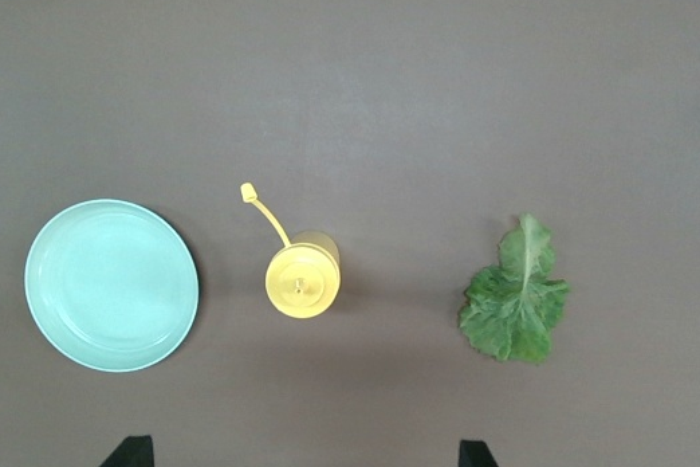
Which is nearer the left edge of the frame, the green lettuce leaf or the yellow squeeze bottle seen at (302, 277)?
The yellow squeeze bottle.
If the yellow squeeze bottle seen at (302, 277) and the green lettuce leaf are sorted by x with reverse=True, which ends up last, the green lettuce leaf or the yellow squeeze bottle seen at (302, 277)?
The yellow squeeze bottle.
